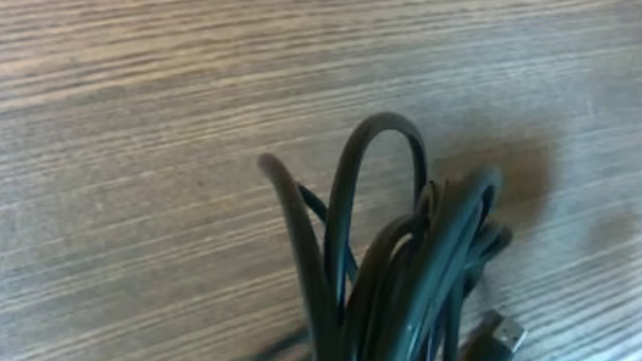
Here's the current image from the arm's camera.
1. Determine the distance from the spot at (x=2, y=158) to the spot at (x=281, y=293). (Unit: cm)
About 10.7 cm
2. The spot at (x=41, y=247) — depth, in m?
About 0.196 m
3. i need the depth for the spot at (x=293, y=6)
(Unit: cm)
About 22.9 cm
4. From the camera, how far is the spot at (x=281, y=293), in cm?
About 22.2 cm
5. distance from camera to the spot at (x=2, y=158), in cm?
About 19.4 cm
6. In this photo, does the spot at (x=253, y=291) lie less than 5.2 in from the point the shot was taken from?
No
